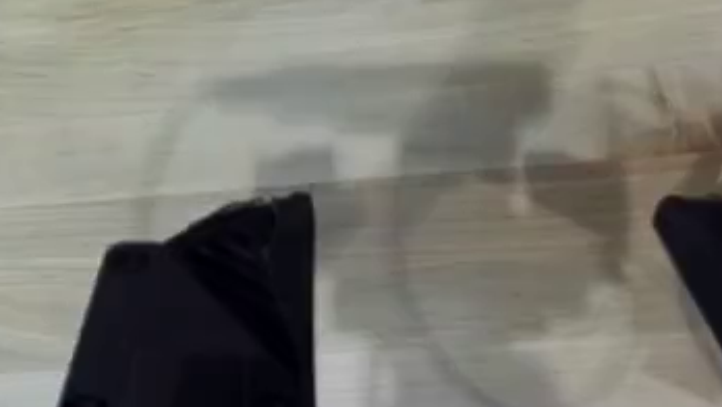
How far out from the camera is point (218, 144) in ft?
1.33

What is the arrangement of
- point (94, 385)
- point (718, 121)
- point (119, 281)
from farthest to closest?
point (718, 121) → point (119, 281) → point (94, 385)

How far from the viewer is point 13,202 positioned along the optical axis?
41.2cm

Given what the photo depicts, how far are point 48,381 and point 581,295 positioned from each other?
0.29m

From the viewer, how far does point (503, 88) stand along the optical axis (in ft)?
1.32

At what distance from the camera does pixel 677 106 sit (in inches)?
15.72

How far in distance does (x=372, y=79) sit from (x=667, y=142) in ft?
0.51

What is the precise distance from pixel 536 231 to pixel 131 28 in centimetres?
24.4

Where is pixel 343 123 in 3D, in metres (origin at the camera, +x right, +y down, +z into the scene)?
(-0.010, -0.043, 0.404)

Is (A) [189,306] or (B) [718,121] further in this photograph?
(B) [718,121]

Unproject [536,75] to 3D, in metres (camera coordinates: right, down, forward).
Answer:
(0.092, -0.067, 0.400)

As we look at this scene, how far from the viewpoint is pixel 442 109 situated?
1.321 feet

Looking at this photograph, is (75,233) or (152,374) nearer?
(152,374)

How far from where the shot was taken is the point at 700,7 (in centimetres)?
39.6

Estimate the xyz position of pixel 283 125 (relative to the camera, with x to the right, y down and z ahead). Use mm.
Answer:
(-42, -42, 405)

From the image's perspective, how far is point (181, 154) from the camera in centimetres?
40.8

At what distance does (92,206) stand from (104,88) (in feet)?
0.22

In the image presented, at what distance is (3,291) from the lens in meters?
0.41

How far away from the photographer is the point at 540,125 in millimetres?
402

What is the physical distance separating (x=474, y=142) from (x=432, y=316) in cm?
9.5

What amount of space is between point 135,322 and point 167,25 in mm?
301

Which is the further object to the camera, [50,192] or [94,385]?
[50,192]

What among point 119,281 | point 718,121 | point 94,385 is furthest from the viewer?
point 718,121
